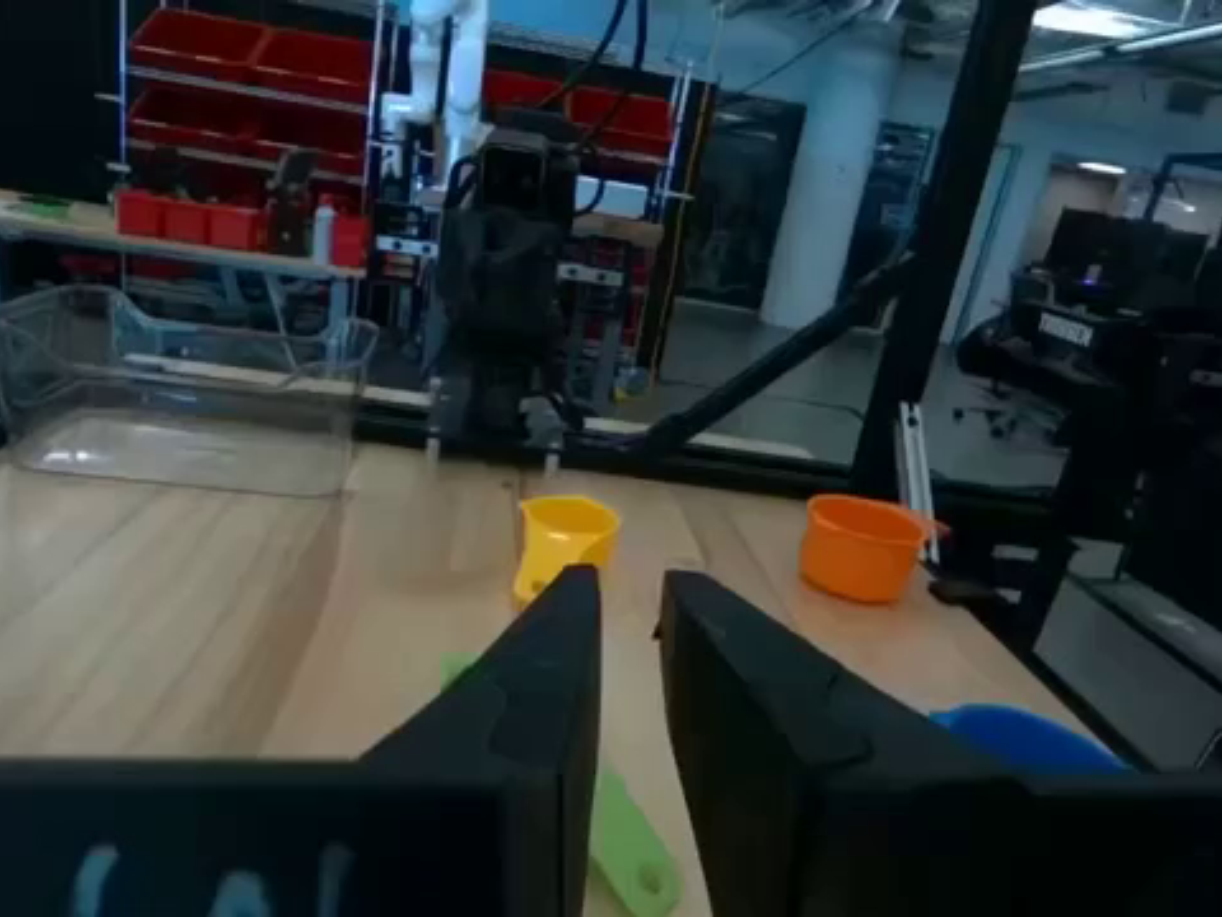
Which one is farther, camera-wise: the yellow cup at (571,526) or the blue cup at (1011,734)?
The yellow cup
Hey, how wide's the orange cup at (864,533)? (in millimeters) No need to be exact.
80 mm
Checking: how far is the yellow cup at (571,526) from the orange cup at (864,533)? (in millimeters) No need to be exact.
211 mm
